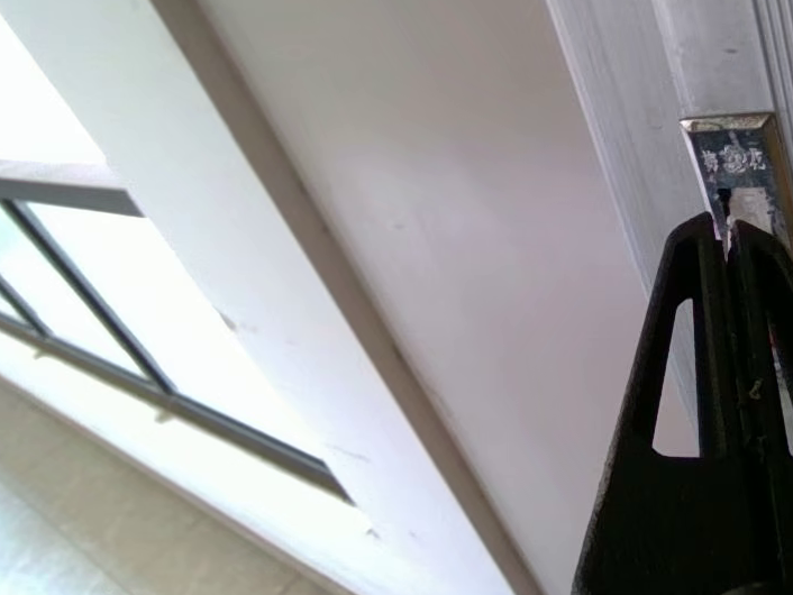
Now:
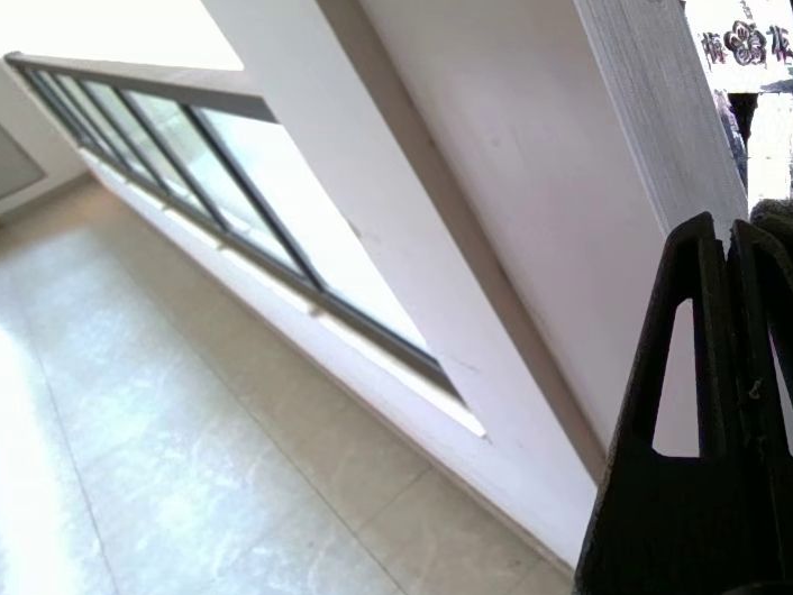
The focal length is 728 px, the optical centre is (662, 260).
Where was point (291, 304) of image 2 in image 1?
[129, 412]
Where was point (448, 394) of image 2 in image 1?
[328, 490]
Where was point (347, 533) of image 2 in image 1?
out of view
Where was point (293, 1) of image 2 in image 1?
[180, 96]
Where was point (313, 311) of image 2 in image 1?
[159, 416]
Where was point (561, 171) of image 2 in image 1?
[468, 252]
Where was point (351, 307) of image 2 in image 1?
[206, 408]
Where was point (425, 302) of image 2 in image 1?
[308, 393]
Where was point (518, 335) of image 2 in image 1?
[415, 417]
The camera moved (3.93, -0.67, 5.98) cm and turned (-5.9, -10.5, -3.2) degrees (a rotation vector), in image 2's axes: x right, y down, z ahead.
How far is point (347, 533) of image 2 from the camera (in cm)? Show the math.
Match in image 1: out of view, so can't triangulate
Depth by eye ≈ 219.5 cm
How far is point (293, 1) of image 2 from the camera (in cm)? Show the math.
Match in image 1: (180, 96)
Lens distortion: small
Without the rotation = (180, 96) rotated by (5.9, 10.5, 3.2) degrees = (353, 13)
Parallax in x = 353 - 293 = 60 px
Pixels from centre = 353 - 662 = -309 px
Depth = (focal length * move right - pixels from centre * move ahead) / parallax = (728 * 3.93 - (-309) * 5.98) / 60 = (2861.04 - (-1847.82)) / 60 = 4708.86 / 60 = 78.5 cm
